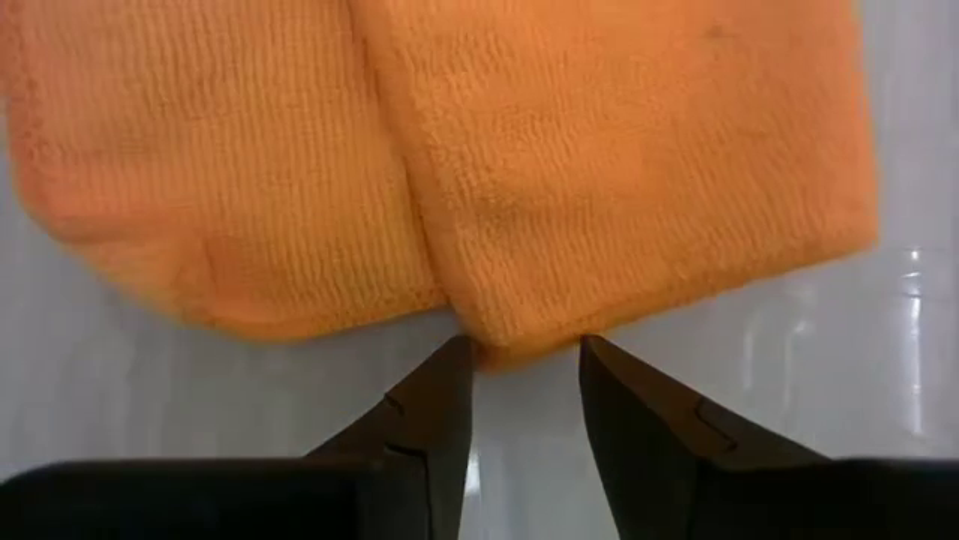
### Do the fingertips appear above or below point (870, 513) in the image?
above

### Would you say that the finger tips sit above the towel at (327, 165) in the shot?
no

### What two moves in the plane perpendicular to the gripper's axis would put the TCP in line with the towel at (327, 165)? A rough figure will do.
left by 4 cm, up by 4 cm

